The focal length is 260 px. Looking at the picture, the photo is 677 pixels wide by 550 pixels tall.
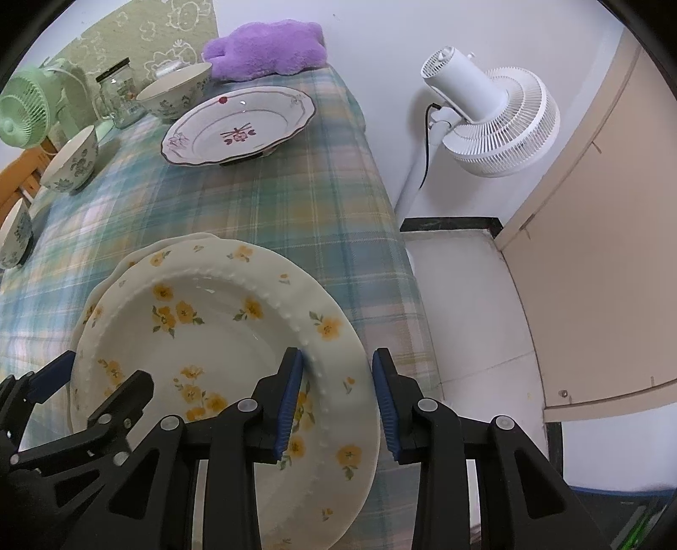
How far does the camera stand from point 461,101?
0.336 metres

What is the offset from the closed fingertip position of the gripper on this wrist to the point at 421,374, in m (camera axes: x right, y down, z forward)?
(0.054, 0.018, 0.029)

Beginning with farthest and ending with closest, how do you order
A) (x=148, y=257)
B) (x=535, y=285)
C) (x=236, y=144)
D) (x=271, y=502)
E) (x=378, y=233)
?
1. (x=535, y=285)
2. (x=236, y=144)
3. (x=378, y=233)
4. (x=148, y=257)
5. (x=271, y=502)

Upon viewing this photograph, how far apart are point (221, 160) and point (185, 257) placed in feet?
0.374

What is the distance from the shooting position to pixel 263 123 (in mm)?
254

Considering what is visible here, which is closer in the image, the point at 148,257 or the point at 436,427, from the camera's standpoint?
the point at 436,427

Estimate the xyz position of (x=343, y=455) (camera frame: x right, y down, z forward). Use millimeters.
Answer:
(3, 74, 99)

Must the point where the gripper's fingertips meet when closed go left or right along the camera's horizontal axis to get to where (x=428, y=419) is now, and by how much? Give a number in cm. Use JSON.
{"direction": "right", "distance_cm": 2.7}

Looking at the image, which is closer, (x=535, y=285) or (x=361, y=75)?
(x=361, y=75)

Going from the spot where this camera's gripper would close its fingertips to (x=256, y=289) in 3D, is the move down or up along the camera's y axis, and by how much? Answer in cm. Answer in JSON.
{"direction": "up", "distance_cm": 3.7}

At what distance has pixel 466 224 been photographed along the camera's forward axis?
105.9 cm

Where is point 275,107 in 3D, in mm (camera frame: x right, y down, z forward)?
(-76, -227, 260)

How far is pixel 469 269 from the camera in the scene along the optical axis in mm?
1020

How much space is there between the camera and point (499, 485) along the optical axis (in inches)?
1.74

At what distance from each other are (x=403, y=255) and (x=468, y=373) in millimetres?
865

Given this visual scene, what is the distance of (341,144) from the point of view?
0.244m

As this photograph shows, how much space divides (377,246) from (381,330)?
2.52 inches

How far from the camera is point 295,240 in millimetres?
194

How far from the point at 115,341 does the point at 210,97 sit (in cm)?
40.8

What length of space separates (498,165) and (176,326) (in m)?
0.507

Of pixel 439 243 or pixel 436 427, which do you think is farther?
pixel 439 243

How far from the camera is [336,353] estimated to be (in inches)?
4.58

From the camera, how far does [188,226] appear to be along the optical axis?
0.198m

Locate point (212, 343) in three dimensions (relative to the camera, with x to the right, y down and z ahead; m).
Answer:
(-0.068, 0.029, 0.131)

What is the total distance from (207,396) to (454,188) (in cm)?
96.8

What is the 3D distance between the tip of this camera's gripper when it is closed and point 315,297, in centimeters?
3.5

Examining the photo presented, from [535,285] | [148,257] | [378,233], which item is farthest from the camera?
[535,285]
